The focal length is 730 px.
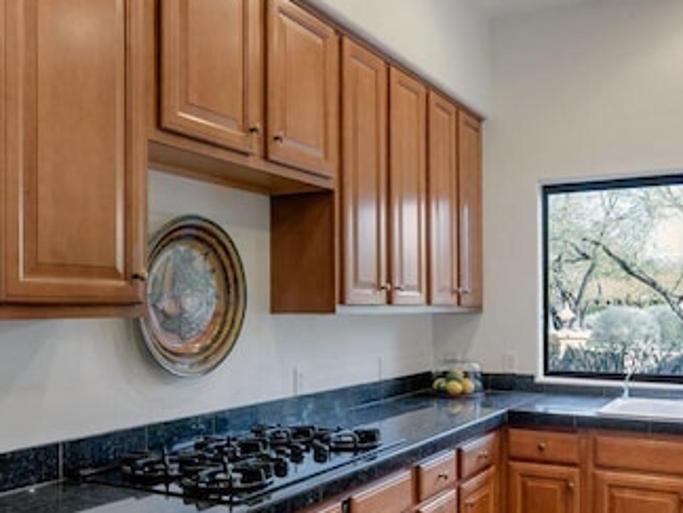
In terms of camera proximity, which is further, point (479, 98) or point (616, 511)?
point (479, 98)

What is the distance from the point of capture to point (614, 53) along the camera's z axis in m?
3.86

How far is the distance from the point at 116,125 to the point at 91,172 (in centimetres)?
15

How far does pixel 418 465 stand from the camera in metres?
2.58

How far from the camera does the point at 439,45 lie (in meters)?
3.54

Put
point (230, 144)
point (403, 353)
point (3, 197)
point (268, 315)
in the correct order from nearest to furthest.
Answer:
point (3, 197) < point (230, 144) < point (268, 315) < point (403, 353)

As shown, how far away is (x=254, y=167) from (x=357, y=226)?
2.14ft

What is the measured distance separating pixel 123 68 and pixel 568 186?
2.82 metres

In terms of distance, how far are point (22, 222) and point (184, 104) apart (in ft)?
2.04

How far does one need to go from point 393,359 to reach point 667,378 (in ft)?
4.73

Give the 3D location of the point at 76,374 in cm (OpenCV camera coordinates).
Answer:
(-76, 34, 212)

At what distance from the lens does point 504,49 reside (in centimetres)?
416

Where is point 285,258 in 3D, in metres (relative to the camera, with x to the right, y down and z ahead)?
(-0.22, 0.01, 2.88)

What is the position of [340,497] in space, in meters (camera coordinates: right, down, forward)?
(0.00, 0.71, 2.10)

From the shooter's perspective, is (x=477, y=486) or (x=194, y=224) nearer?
(x=194, y=224)

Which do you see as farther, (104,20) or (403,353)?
(403,353)

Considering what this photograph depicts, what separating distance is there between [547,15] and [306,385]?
2.47 m

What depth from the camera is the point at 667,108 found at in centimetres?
371

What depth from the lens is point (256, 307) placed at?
2.84 metres

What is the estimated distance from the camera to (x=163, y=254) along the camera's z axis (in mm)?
2407

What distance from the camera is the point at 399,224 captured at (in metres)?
3.20

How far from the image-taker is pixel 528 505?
3.29m

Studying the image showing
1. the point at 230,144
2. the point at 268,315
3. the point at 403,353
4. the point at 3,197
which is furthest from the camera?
the point at 403,353
